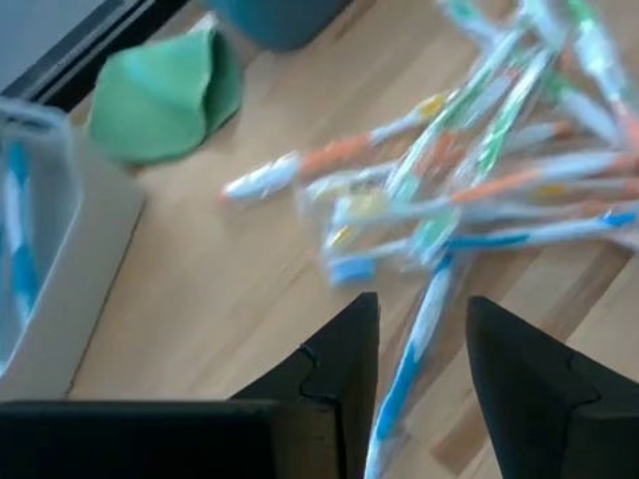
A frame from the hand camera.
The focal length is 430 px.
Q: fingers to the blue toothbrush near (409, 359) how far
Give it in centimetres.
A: roughly 15.8 centimetres
